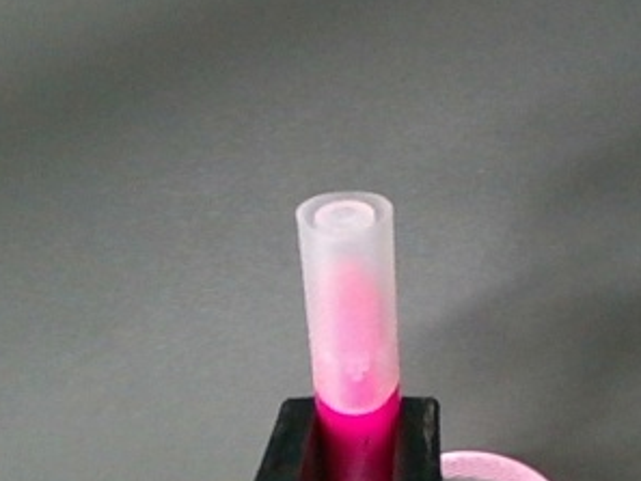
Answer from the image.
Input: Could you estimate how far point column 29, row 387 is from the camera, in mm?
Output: 332
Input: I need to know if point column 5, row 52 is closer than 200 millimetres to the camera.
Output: No
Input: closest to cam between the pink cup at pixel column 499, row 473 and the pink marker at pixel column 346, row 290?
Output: pink marker
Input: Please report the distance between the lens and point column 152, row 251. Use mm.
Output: 315
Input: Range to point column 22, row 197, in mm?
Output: 323
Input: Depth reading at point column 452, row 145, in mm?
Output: 288
